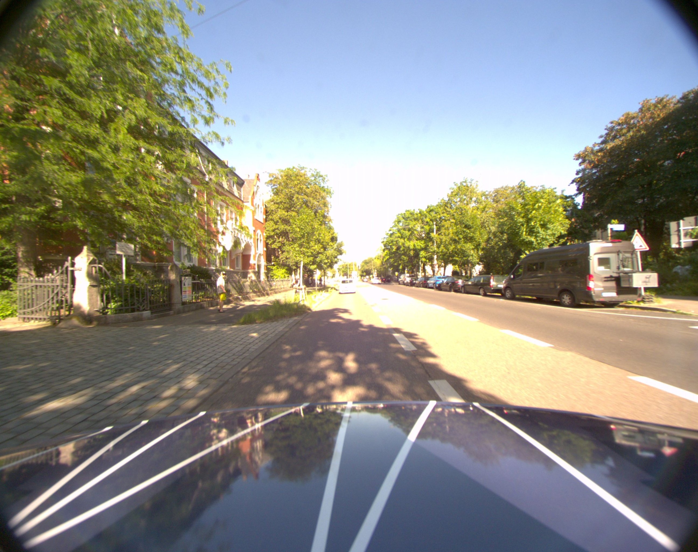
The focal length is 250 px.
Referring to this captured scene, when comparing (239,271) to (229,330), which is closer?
(229,330)

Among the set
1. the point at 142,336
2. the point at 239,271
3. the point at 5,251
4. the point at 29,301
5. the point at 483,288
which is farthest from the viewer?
the point at 239,271

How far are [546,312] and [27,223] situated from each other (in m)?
17.3

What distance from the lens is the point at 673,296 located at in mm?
10646

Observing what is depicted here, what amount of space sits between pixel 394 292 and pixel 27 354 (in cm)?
1886

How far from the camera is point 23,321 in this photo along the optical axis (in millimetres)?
7575

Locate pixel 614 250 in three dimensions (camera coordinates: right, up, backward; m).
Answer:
(10.00, 1.06, -9.26)

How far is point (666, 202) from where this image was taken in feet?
75.5

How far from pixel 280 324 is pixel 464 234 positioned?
21.5m

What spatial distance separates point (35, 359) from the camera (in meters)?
4.83

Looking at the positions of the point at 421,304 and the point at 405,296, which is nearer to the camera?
the point at 421,304

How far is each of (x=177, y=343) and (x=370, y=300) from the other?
34.8 ft

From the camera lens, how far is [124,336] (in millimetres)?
6742

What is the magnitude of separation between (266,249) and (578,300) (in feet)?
106

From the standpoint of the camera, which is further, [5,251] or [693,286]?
[693,286]

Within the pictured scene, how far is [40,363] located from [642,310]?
1754 cm

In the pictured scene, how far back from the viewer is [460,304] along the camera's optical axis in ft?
38.3

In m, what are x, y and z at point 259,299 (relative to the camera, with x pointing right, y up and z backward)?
(-6.42, -1.48, -17.31)

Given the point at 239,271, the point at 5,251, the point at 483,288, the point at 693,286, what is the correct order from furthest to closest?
1. the point at 239,271
2. the point at 483,288
3. the point at 693,286
4. the point at 5,251

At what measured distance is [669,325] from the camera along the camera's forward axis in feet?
21.9

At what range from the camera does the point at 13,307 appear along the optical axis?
314 inches

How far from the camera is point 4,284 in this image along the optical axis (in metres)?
8.80

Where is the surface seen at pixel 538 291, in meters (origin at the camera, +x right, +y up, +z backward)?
(9.22, -0.62, -11.99)
